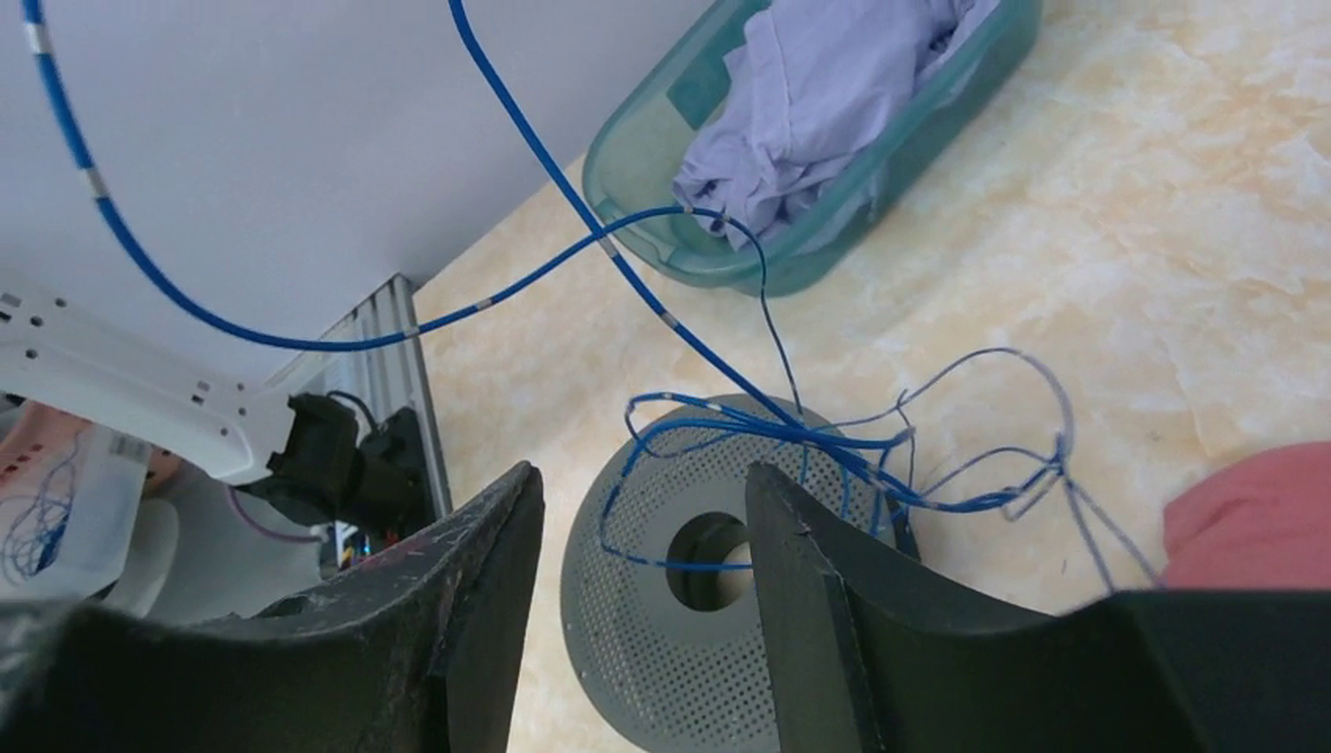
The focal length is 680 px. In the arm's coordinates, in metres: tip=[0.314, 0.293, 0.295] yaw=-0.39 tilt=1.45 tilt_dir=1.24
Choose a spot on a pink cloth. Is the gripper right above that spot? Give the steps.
Pink cloth: pixel (1250, 518)
Going straight down, the gripper lands at: (899, 670)
Error right in the picture ≈ 0.160 m
Error up in the picture ≈ 0.038 m
Picture right, in the arm's axes = (cos(yaw), sin(yaw)) = (cos(-0.39), sin(-0.39)) = (0.925, -0.380)
Picture up, in the arm's axes = (-sin(yaw), cos(yaw)) = (0.380, 0.925)
Move = error right · picture right + error up · picture up = 0.160 · (0.925, -0.380) + 0.038 · (0.380, 0.925) = (0.162, -0.026) m
Goal = tip + move = (0.314, 0.293) + (0.162, -0.026) = (0.476, 0.267) m
Length of the move = √(0.162² + (-0.026)²) = 0.164 m
Lined up (within 0.02 m)? 0.164 ≥ 0.02, so no
